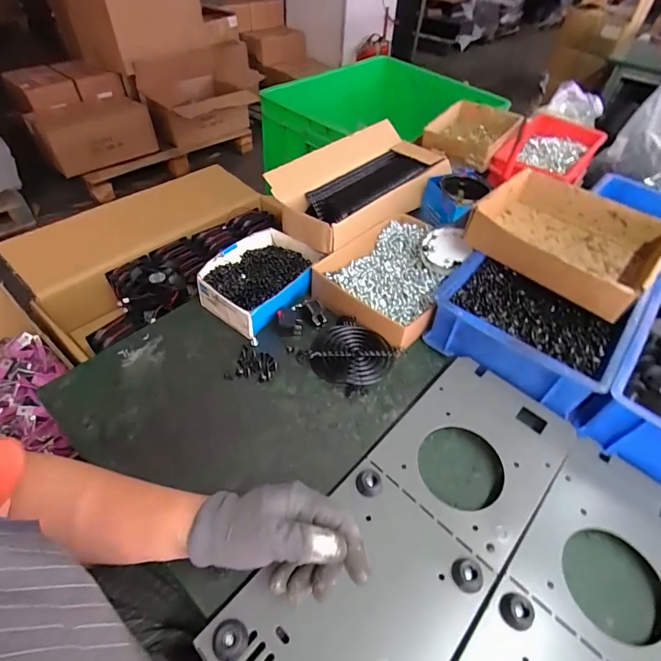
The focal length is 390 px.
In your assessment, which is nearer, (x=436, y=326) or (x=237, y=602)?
(x=237, y=602)

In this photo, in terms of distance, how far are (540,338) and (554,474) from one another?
6.15 inches

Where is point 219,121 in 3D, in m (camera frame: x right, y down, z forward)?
(-0.608, -1.147, 2.147)

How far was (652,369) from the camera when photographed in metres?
0.426

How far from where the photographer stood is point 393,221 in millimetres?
619

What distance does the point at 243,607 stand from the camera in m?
0.312

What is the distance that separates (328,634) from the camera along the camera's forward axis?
30.7cm

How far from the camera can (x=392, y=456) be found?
0.403 metres

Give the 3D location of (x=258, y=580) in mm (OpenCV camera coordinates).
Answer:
(-60, 208, 324)

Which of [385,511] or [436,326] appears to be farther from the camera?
[436,326]

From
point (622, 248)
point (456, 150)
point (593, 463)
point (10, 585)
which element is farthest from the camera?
point (456, 150)

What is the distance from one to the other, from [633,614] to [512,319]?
0.996 feet

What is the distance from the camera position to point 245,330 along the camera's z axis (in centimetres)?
51.0

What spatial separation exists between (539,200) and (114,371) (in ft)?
2.118

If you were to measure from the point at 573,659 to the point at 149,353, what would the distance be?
50.7 centimetres

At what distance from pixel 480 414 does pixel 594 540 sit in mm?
148

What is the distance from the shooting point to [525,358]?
1.394 ft

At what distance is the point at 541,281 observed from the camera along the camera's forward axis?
490 mm

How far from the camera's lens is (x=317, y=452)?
41.9cm

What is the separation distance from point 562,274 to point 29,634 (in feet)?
1.808

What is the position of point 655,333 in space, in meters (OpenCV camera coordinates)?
(0.373, 0.004, 0.449)

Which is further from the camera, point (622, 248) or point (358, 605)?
point (622, 248)

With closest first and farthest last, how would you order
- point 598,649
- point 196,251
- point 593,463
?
point 598,649
point 593,463
point 196,251
